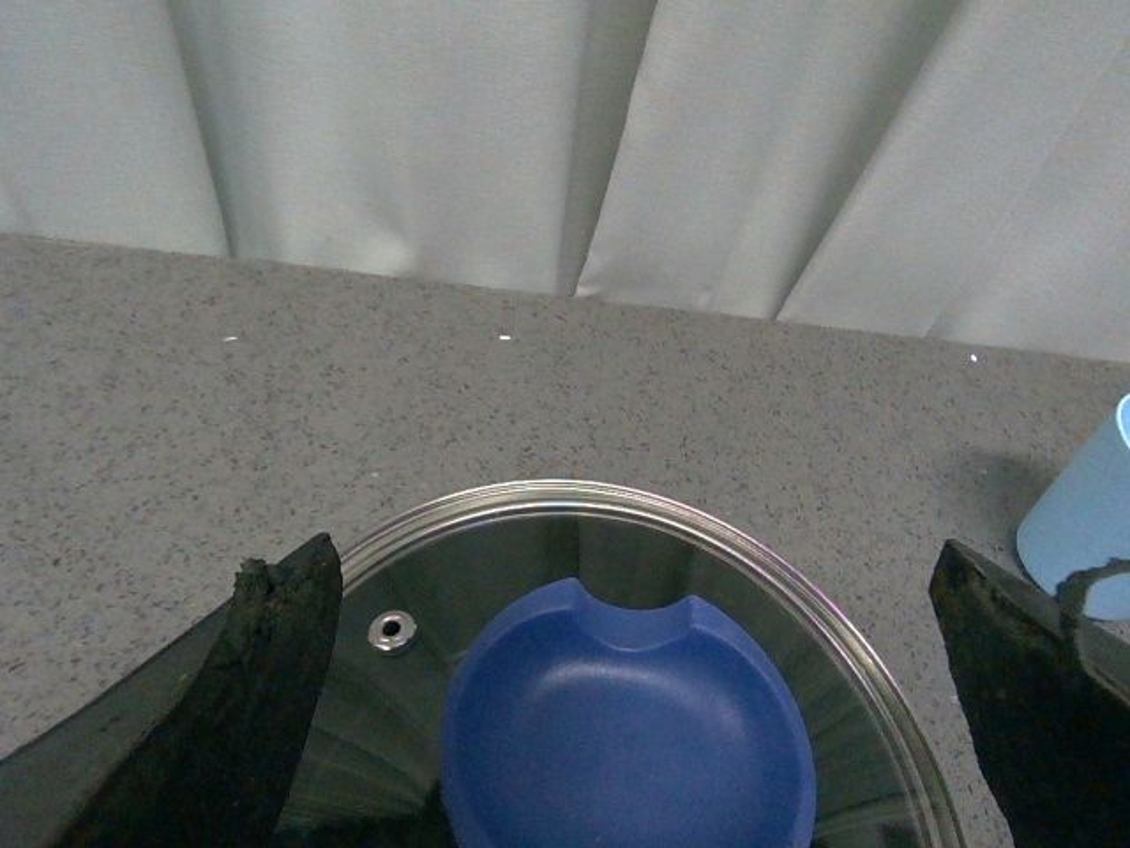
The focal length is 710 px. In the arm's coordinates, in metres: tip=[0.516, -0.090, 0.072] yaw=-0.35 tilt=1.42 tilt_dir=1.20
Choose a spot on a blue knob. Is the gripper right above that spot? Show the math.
Blue knob: at (625, 741)
Where the gripper would land: (607, 658)
Offset right in the image ≈ 0.004 m
Offset up in the image ≈ -0.013 m
Image right, in the arm's axes = (cos(yaw), sin(yaw)) = (cos(-0.35), sin(-0.35)) = (0.939, -0.343)
Image up, in the arm's axes = (-sin(yaw), cos(yaw)) = (0.343, 0.939)
Move = offset right × image right + offset up × image up = 0.004 × (0.939, -0.343) + (-0.013) × (0.343, 0.939) = (-0.001, -0.014) m
Goal = tip + move = (0.516, -0.090) + (-0.001, -0.014) = (0.515, -0.104) m
Distance to move = √((-0.001)² + (-0.014)²) = 0.014 m
Lined up (within 0.02 m)? 0.014 < 0.02, so yes
